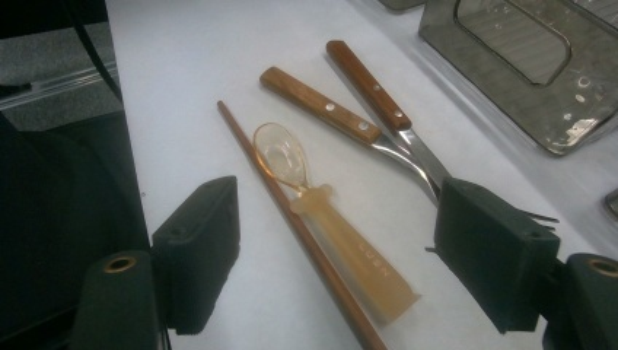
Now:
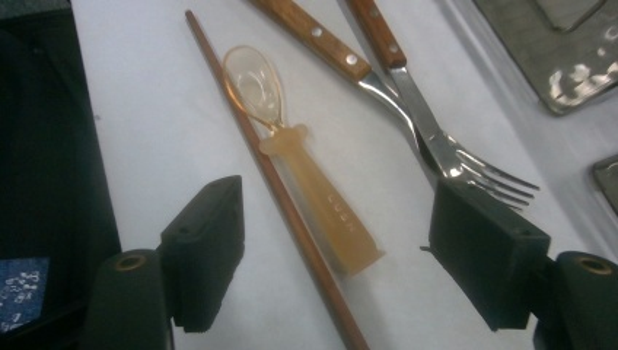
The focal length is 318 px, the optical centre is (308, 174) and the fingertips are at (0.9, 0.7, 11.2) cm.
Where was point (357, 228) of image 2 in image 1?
[391, 272]
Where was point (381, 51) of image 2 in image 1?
[387, 117]
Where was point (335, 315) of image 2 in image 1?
out of view
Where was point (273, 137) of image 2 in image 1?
[301, 197]
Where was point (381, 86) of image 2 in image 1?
[392, 146]
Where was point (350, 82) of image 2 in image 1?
[364, 145]
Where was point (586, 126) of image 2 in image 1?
[588, 163]
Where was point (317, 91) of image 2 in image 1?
[335, 155]
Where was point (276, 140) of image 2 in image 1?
[304, 199]
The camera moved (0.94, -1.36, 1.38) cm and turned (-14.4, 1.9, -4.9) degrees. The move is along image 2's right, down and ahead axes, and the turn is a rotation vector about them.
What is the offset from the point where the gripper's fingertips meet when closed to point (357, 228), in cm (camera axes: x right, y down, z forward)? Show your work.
Match in image 1: (391, 272)
Lens distortion: small
Corrected for the turn = (391, 272) rotated by (14.4, -1.9, 4.9) degrees = (371, 195)
Shift in y = 195 - 228 = -33 px
Pixels from centre = 195 - 174 = 21 px
Depth = (focal length · move down - pixels from centre · move ahead) / shift = (318 · (-1.36) - 21 · 1.38) / (-33) = (-432.48 - 28.98) / (-33) = -461.46 / (-33) = 14.0 cm
Right of the camera = (x - centre x) · depth / focal length = (357 - 308) · 14.0 / 318 = 2.2 cm
Down from the camera = (y - centre y) · depth / focal length = (228 - 174) · 14.0 / 318 = 2.4 cm
From the fingertips = (right, down, depth) - fingertips = (2.2, 2.4, 14.0) - (0.9, 0.7, 11.2) = (1.3, 1.7, 2.8) cm
Between the fingers? no
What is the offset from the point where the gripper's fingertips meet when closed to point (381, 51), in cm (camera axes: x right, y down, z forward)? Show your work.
Match in image 1: (387, 117)
Lens distortion: small
Corrected for the turn = (387, 117) rotated by (14.4, -1.9, 4.9) degrees = (390, 37)
Shift in y = 37 - 51 = -14 px
Pixels from centre = 37 - 174 = -137 px
Depth = (focal length · move down - pixels from centre · move ahead) / shift = (318 · (-1.36) - (-137) · 1.38) / (-14) = (-432.48 - (-189.06)) / (-14) = -243.42 / (-14) = 17.4 cm
Right of the camera = (x - centre x) · depth / focal length = (381 - 308) · 17.4 / 318 = 4.0 cm
Down from the camera = (y - centre y) · depth / focal length = (51 - 174) · 17.4 / 318 = -6.7 cm
From the fingertips = (right, down, depth) - fingertips = (4.0, -6.7, 17.4) - (0.9, 0.7, 11.2) = (3.1, -7.4, 6.2) cm
Between the fingers? no
